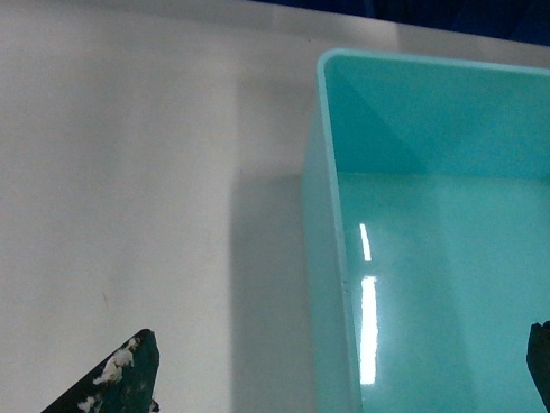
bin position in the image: x=478, y=300
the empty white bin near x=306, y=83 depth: empty white bin not visible
